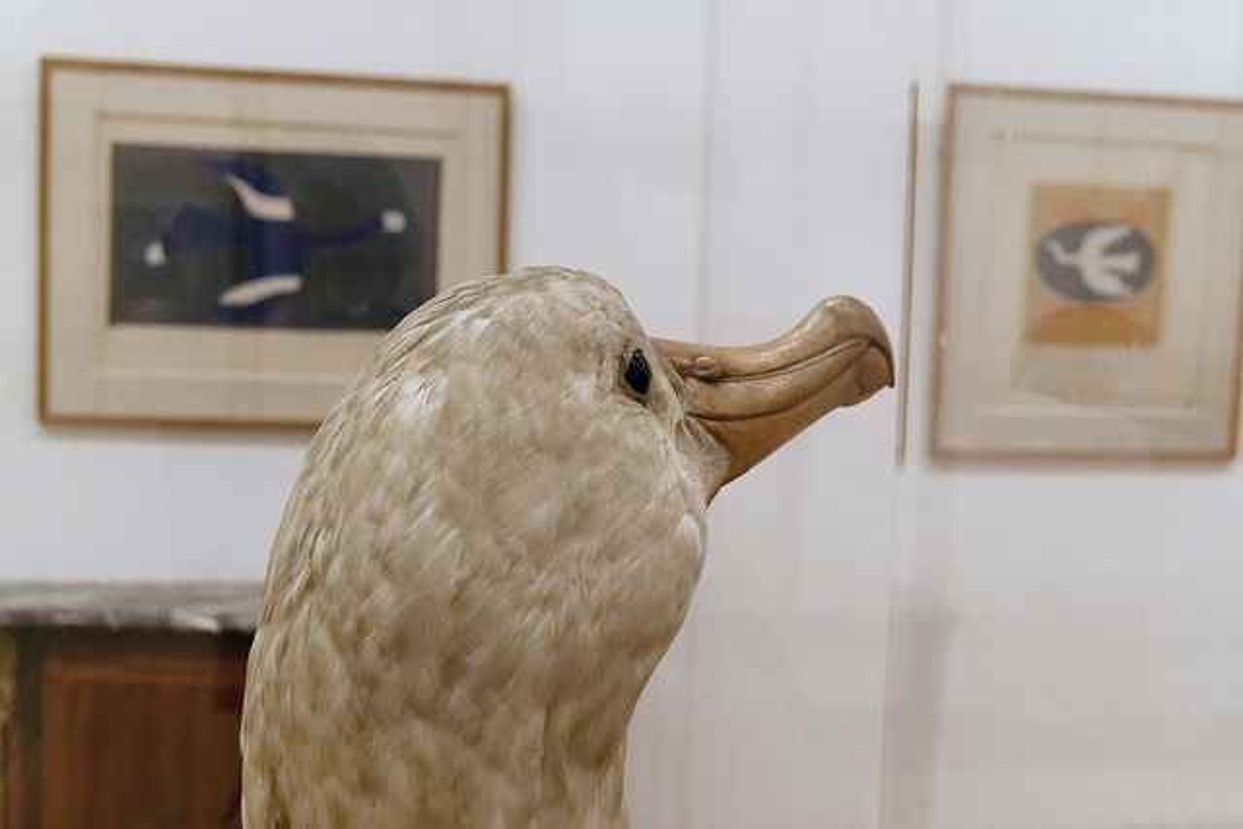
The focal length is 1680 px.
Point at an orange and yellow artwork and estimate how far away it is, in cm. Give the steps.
Position in the image: (1094, 265)
Edges: (1086, 344), (1102, 187)
Size in pixels = sqrt((1102 - 1086)^2 + (344 - 187)^2) = 158 px
True size ≈ 25.6 cm
Depth = focal length * true size / size in pixels = 1680 * 25.6 / 158 = 272.2 cm
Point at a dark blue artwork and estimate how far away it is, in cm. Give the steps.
Position in the image: (270, 237)
Edges: (115, 237), (434, 241)
Size in pixels = sqrt((434 - 115)^2 + (241 - 237)^2) = 319 px
True size ≈ 55.6 cm
Depth = focal length * true size / size in pixels = 1680 * 55.6 / 319 = 292.8 cm
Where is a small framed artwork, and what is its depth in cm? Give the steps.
Position in the image: (249, 233)
Edges: (43, 296), (505, 156)
Size in pixels = sqrt((505 - 43)^2 + (296 - 156)^2) = 483 px
True size ≈ 84.0 cm
Depth = focal length * true size / size in pixels = 1680 * 84.0 / 483 = 292.2 cm
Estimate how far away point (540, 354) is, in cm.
207.7
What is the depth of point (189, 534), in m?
2.944
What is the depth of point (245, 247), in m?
2.927
